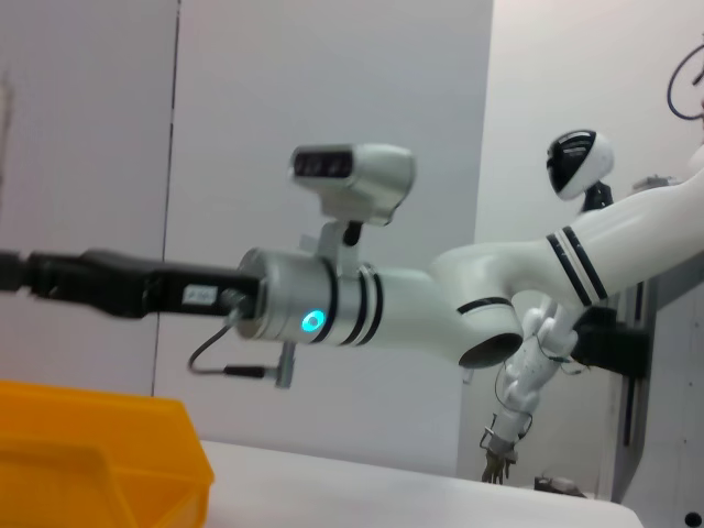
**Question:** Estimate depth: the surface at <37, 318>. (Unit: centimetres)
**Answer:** about 77.9cm

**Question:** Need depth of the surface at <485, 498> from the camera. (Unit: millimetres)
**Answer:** about 732mm

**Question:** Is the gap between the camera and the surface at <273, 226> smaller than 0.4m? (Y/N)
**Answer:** N

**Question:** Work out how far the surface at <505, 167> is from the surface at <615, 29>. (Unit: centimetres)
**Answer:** about 61.5cm

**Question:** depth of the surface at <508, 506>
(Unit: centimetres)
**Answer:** about 71.5cm

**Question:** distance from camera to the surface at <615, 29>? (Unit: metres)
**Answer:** about 2.418m

